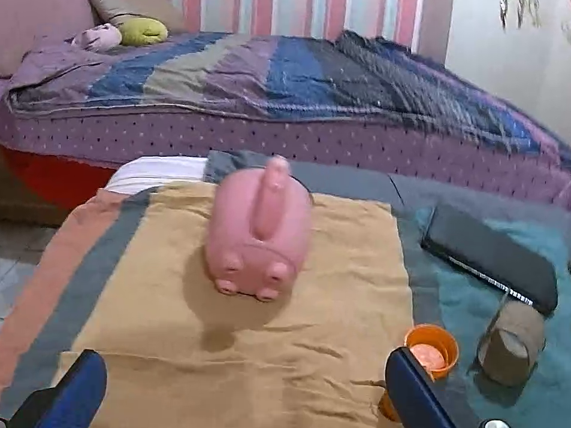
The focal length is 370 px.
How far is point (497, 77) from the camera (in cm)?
170.1
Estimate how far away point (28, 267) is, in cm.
100.1
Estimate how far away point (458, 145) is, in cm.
75.8
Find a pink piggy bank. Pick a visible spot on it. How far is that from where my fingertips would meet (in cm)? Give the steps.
Where the fingertips would meet: at (243, 350), depth: about 13.1 cm
Pink piggy bank: at (259, 233), depth: about 22.8 cm
Ahead = object depth - fingertip depth = 22.8 - 13.1 = 9.7 cm
Right of the fingertips: about 1.0 cm
Down from the fingertips: about -4.7 cm
Straight-line distance = sqrt(ahead^2 + right^2 + down^2) = sqrt(9.7^2 + 1.0^2 + (-4.7)^2) = 10.8 cm
